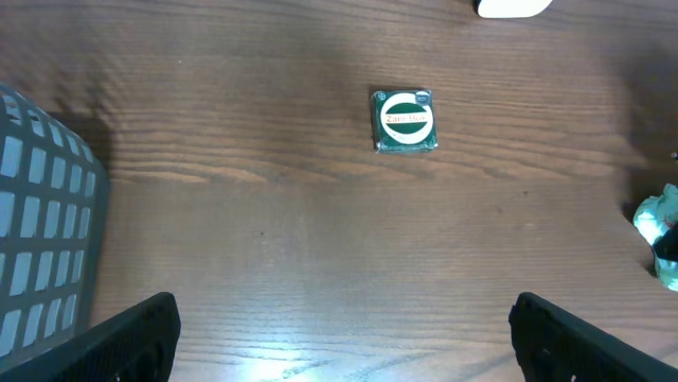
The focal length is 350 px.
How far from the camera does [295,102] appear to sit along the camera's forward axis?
380 mm

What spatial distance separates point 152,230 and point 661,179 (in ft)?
1.902

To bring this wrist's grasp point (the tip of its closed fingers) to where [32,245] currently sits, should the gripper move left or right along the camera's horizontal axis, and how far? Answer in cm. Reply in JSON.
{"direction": "left", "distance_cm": 20.8}

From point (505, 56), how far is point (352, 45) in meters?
0.188

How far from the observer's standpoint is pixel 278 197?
1.186ft

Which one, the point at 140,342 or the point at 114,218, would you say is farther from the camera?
the point at 114,218

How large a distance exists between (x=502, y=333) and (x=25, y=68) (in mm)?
574

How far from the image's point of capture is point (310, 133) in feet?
1.233

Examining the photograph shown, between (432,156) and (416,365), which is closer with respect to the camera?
(416,365)

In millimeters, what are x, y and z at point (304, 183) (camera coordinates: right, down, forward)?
(-40, -9, 367)

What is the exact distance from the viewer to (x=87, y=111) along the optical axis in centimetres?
35.7

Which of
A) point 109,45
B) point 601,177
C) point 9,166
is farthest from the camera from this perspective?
point 601,177

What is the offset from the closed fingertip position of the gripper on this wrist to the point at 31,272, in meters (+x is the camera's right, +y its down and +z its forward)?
(-0.210, 0.021, 0.136)

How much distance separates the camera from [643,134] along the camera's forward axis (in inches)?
16.35

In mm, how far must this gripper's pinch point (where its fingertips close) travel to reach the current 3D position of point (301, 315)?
269

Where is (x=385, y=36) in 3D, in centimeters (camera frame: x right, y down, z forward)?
(5.1, -18.2, 40.3)

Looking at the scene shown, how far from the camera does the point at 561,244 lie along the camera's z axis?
0.383 metres

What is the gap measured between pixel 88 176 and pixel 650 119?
62.2cm

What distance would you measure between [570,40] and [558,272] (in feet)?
0.941

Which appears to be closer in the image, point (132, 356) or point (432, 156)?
point (132, 356)

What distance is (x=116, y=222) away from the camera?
342 millimetres

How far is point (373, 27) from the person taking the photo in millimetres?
404

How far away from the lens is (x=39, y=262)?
0.783ft

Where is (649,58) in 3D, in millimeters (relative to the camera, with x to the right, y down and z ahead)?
(393, -169, 434)

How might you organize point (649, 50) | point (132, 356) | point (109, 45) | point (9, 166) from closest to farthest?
point (132, 356) < point (9, 166) < point (109, 45) < point (649, 50)

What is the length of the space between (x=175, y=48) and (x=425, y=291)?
14.89 inches

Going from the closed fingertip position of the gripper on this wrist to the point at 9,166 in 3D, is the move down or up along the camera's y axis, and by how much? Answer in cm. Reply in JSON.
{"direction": "up", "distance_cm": 4.9}
